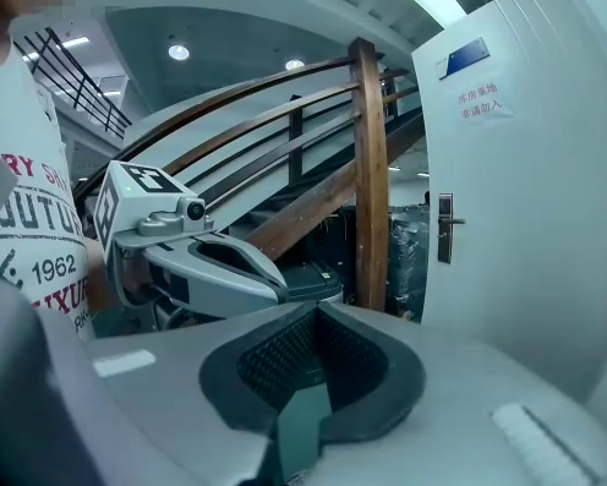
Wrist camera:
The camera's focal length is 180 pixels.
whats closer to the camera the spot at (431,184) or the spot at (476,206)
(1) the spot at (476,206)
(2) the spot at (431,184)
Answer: (1)
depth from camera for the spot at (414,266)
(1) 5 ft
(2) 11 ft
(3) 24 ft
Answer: (1)
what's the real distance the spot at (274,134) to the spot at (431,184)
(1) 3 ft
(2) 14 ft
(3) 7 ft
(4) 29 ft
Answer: (3)
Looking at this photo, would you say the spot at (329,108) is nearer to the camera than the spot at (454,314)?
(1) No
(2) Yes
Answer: (1)
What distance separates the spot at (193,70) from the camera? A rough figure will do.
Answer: 5 ft
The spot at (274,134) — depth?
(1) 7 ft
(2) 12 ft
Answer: (1)
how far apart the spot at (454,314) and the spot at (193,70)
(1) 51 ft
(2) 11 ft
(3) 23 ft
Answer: (2)
